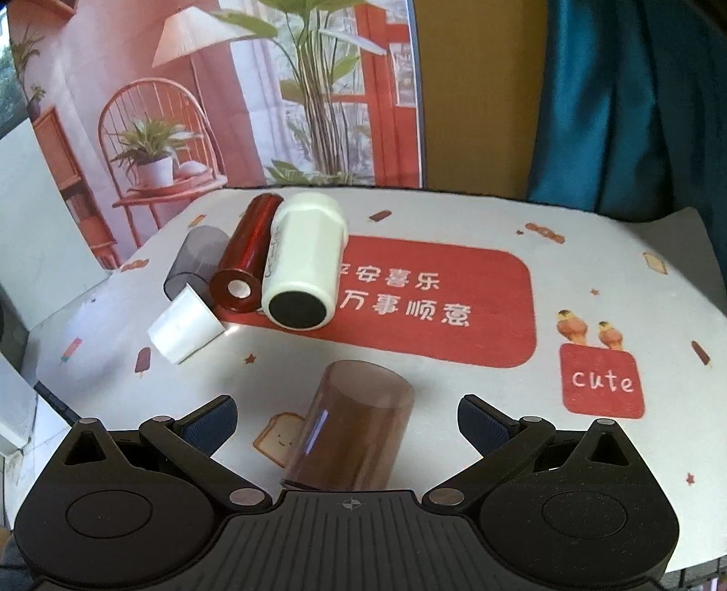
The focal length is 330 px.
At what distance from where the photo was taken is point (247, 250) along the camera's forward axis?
35.9 cm

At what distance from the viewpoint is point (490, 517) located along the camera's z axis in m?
0.048

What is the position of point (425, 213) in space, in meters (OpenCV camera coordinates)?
(0.112, -0.150, 0.466)

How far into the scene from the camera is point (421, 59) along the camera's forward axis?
0.510m

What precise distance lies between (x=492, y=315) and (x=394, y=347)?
10.6cm

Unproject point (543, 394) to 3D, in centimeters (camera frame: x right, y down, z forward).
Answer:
(16.6, 6.5, 24.9)

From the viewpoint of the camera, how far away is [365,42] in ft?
1.699

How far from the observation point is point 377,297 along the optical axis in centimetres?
35.9

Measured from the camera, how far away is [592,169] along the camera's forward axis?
381 millimetres

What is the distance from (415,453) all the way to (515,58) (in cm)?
54.8

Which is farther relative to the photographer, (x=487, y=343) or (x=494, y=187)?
(x=494, y=187)

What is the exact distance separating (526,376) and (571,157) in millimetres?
360

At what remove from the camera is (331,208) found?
351mm

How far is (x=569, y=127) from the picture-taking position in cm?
34.7

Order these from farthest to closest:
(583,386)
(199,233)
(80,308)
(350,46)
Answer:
(350,46)
(80,308)
(199,233)
(583,386)

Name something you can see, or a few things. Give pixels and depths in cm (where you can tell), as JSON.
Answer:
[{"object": "grey translucent cup", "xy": [196, 259], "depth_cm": 35.9}, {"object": "small white cup", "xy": [184, 329], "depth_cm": 30.3}, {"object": "dark red cup", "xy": [248, 259], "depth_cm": 34.7}, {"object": "translucent brown cup", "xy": [352, 432]}, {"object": "table", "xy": [455, 200], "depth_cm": 48.5}, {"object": "teal curtain", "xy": [636, 91]}]

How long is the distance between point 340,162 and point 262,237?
450 millimetres

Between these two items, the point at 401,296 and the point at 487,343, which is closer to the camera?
the point at 487,343
